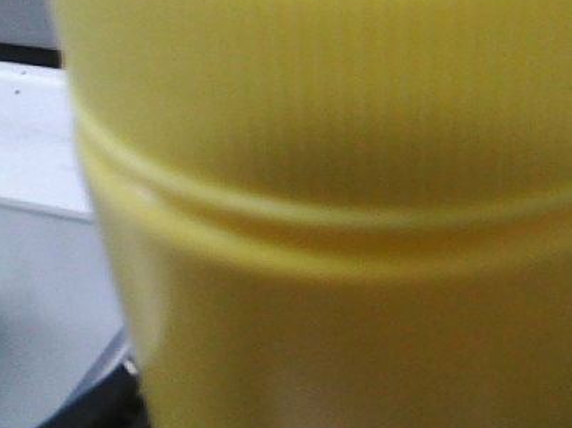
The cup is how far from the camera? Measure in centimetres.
13 cm.

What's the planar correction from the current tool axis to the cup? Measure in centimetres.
Left by 0 cm, up by 4 cm.

